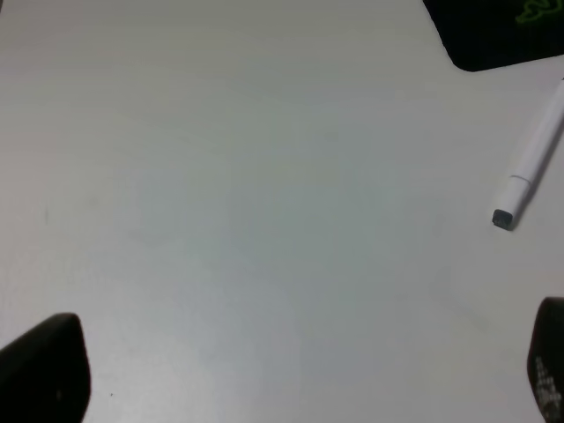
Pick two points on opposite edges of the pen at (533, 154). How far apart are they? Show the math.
Actual span: about 1.7 cm
Edges: (524, 150), (545, 160)
Apparent span = sqrt((545 - 524)^2 + (160 - 150)^2) = 23 px
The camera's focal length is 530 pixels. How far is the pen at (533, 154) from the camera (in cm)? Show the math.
Distance from the camera = focal length * actual span / apparent span = 530 * 1.7 / 23 = 39.2 cm
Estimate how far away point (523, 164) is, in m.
0.40
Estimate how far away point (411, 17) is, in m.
0.50
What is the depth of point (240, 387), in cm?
33.1
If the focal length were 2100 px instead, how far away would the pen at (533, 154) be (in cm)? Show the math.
Distance from the camera = focal length * actual span / apparent span = 2100 * 1.7 / 23 = 155.2 cm
